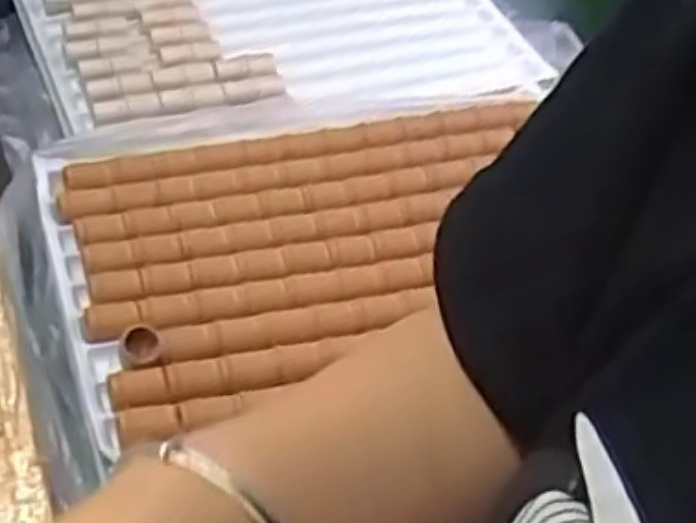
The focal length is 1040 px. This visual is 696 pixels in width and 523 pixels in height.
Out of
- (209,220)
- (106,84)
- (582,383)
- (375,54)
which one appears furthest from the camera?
(375,54)

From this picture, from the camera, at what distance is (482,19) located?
1077mm

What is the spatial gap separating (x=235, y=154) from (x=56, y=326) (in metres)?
0.20

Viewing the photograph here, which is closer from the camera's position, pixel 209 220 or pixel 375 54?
pixel 209 220

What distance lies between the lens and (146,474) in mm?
293

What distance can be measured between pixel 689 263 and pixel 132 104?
70.7cm

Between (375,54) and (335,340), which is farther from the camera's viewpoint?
(375,54)

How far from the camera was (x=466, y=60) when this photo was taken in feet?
3.39

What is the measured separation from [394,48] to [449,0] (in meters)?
0.11

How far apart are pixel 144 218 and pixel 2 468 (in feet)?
1.09

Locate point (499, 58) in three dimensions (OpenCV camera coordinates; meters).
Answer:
(0.146, -0.197, 1.033)

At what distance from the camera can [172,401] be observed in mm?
633

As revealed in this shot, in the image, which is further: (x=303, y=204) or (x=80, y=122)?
(x=80, y=122)

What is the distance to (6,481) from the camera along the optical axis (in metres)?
0.43

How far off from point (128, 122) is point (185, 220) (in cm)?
13.6

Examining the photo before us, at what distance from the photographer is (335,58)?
101.1 centimetres

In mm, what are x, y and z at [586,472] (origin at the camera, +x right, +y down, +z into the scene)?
(60, 53, 262)

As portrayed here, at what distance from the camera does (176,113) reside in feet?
2.87

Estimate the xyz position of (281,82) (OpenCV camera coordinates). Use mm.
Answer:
(-62, -164, 959)

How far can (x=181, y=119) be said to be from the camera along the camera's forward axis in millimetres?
867

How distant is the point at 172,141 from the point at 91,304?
19.6 centimetres

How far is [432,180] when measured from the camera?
820 mm

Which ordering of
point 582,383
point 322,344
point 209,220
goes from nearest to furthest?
point 582,383 < point 322,344 < point 209,220
